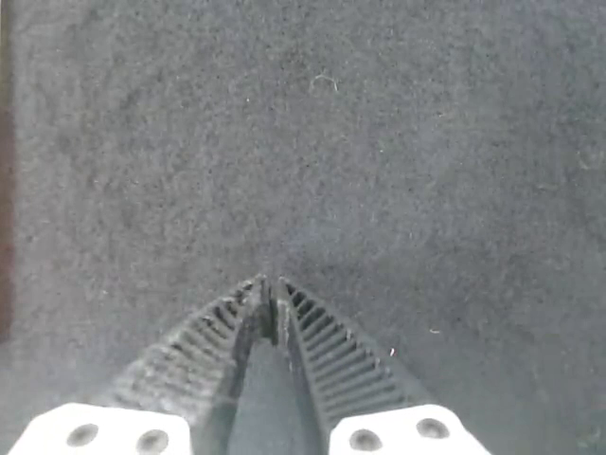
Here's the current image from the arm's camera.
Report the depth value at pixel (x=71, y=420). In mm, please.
It's roughly 75 millimetres from the lens.
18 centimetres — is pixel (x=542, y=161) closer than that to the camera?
Yes.
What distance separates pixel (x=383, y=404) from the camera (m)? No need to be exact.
0.08 metres from the camera.
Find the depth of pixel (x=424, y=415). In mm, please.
Maybe 78 millimetres.
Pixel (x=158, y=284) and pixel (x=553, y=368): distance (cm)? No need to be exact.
Roughly 13 centimetres in a straight line.
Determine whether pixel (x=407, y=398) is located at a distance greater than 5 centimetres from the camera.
Yes.
